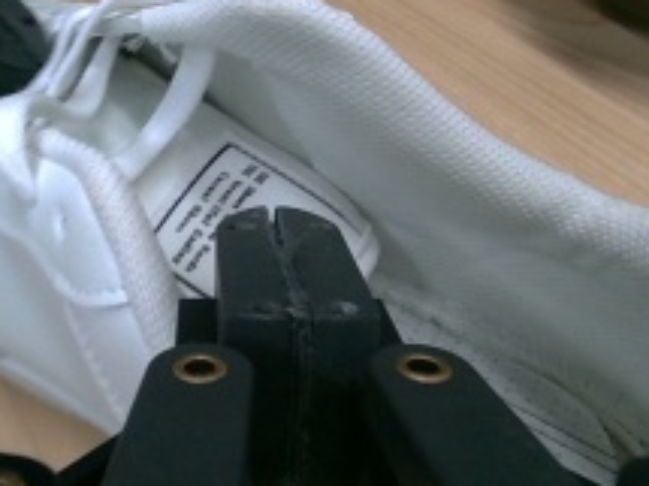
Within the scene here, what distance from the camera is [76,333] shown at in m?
0.131

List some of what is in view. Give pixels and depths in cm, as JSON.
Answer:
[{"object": "tongue", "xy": [246, 188], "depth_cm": 14.0}]

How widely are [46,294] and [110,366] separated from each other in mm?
25

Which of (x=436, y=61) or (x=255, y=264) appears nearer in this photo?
(x=255, y=264)

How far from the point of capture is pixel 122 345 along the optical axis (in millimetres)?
121

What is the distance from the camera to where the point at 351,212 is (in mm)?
146

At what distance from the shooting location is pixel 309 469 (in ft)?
0.269

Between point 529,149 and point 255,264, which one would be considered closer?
point 255,264

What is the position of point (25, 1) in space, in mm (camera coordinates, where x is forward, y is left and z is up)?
(158, 77, 63)

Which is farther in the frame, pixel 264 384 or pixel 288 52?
pixel 288 52

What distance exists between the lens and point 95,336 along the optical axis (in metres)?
0.126

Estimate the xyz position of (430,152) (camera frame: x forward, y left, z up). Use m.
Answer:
(0.120, -0.018, 0.016)

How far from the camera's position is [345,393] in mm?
82

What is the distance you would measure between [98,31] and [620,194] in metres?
0.154

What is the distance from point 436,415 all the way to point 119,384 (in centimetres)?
7.9

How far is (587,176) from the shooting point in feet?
0.688

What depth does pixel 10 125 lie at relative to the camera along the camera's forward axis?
12.8 cm

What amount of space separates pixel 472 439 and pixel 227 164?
9.2 centimetres
